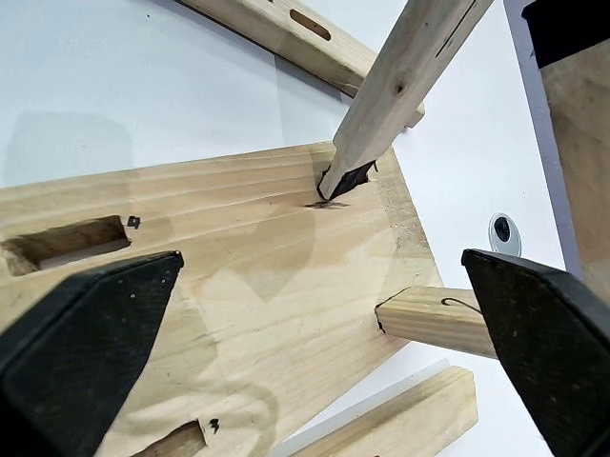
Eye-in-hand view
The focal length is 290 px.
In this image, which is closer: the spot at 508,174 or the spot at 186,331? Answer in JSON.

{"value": "spot at 186,331"}

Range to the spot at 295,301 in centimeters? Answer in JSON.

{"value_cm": 15.3}

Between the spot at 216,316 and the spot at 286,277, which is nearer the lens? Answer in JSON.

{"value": "spot at 216,316"}

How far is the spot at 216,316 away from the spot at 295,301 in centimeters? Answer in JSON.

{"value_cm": 4.1}

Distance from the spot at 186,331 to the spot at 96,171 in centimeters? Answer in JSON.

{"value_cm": 9.1}

